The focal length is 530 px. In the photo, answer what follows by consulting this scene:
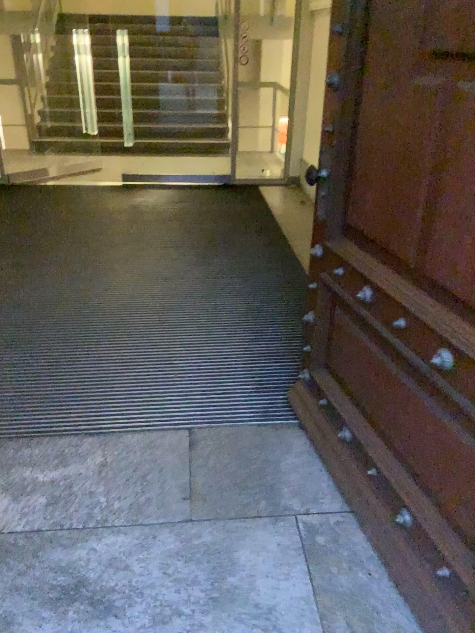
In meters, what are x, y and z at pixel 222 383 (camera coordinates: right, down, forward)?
(-0.07, 0.36, 2.55)

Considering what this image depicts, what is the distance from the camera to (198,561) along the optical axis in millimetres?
1677

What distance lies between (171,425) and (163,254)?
2.00m

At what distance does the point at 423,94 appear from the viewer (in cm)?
134

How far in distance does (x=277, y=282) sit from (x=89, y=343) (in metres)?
1.37

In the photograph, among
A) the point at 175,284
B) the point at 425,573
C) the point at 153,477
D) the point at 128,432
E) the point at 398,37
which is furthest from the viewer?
the point at 175,284

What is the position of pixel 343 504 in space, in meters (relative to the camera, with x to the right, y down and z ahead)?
(0.39, 0.70, 1.89)

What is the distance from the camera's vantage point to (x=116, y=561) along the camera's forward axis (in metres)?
1.67

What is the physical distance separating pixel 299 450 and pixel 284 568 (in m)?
0.55

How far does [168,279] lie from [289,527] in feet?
7.07

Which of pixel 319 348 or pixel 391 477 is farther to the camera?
pixel 319 348

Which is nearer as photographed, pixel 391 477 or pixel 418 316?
pixel 418 316

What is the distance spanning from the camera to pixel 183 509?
186 centimetres

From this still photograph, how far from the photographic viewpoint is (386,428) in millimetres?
1739

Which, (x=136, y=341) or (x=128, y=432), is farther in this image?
(x=136, y=341)

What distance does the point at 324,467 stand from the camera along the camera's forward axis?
205 centimetres

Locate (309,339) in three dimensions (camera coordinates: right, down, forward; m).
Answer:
(0.32, 0.13, 2.29)

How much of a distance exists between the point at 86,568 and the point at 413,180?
152 centimetres

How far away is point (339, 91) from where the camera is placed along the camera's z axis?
177cm

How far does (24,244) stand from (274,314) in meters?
2.18

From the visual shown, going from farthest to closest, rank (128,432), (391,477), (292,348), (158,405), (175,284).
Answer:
(175,284)
(292,348)
(158,405)
(128,432)
(391,477)

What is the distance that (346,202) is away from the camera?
73.4 inches

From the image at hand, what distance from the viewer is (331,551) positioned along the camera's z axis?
1.72 metres
